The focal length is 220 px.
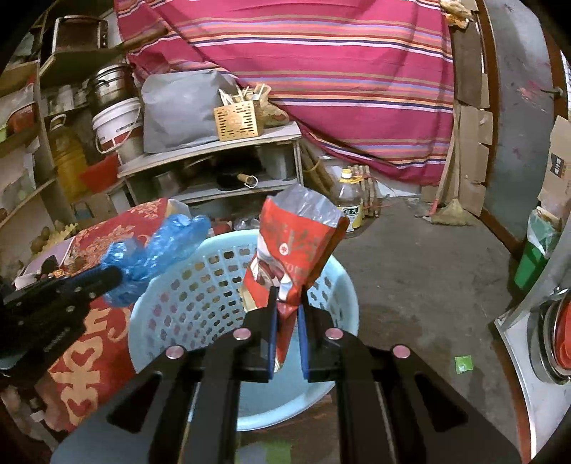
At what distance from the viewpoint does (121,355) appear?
168 millimetres

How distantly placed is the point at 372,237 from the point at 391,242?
4.08 inches

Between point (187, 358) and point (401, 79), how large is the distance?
4.211 ft

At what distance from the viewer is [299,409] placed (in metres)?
0.120

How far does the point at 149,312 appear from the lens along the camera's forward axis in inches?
8.55

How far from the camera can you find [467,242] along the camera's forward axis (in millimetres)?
910

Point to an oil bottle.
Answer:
(352, 211)

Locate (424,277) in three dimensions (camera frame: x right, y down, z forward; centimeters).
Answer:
(59.0, 18.7, 79.5)

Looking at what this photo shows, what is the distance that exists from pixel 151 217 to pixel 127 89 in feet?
2.941

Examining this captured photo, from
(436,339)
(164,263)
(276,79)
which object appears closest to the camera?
(164,263)

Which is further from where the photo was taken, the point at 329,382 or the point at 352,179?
the point at 352,179

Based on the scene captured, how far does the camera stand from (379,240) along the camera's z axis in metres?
1.038

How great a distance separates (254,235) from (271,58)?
3.053 ft

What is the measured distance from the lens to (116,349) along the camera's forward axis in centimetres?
17.3

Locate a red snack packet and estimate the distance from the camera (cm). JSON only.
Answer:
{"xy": [296, 250], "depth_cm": 10.7}

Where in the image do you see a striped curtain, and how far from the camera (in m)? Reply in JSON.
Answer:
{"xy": [321, 71], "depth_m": 0.811}

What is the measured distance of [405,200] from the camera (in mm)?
1325

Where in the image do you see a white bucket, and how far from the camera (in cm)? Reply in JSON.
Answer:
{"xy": [118, 125], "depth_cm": 74.1}

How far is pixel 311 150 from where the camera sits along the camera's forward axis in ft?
3.564

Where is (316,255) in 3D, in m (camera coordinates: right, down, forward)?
(0.014, 0.010, 0.102)

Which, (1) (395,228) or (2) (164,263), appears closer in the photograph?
(2) (164,263)
